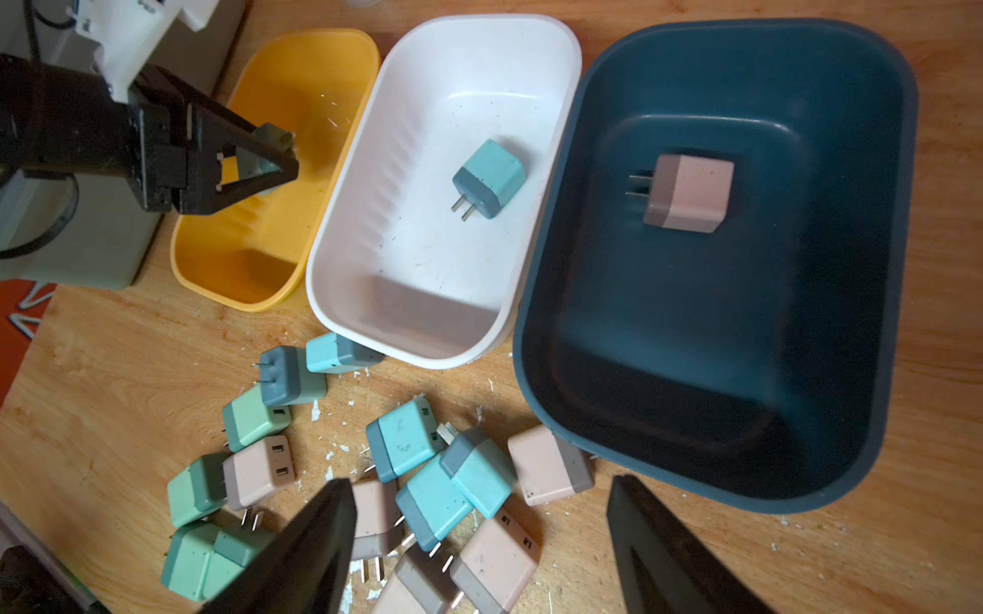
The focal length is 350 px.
(1) As viewed from the wrist camera, by how much is the teal plug at (489, 177) above or below the gripper's line? Tell me briefly.
Solution: Roughly 4.7 centimetres up.
(2) Closer to the jaws, the dark blue tray at (704, 352) or is it the yellow tray at (240, 252)? Answer in a sentence.
Solution: That's the dark blue tray.
(3) What's the distance from the claw tips to the white tray at (414, 276)? Tell me briefly.
Solution: 22.8 centimetres in a straight line.
(4) What's the remaining forward stroke to the teal plug at (489, 177)? Tell me briefly.
Solution: Looks like 22.0 centimetres.
(5) Looking at the image, how far left or right of the fingertips is the teal plug at (489, 177)? Tell me briefly.
Solution: Around 0.4 centimetres right.
